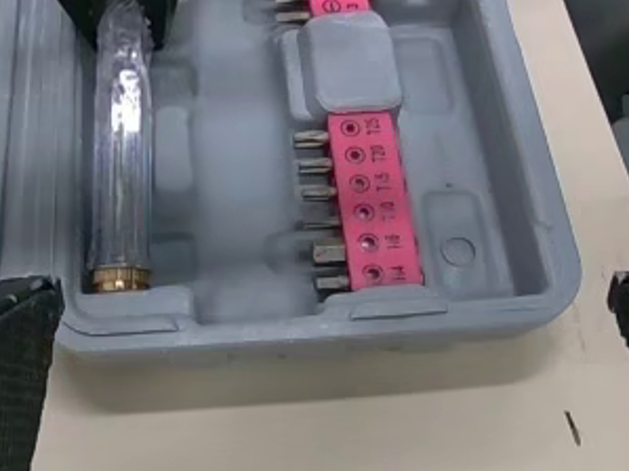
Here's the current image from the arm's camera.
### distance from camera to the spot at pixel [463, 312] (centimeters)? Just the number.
17.4

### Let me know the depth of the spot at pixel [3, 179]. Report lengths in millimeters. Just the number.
185

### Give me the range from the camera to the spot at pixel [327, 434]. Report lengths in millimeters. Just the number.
179

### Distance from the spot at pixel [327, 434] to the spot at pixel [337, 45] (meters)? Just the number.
0.094

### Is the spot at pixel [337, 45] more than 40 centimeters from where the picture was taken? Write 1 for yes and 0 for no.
0

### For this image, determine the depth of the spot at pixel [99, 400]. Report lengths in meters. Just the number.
0.178

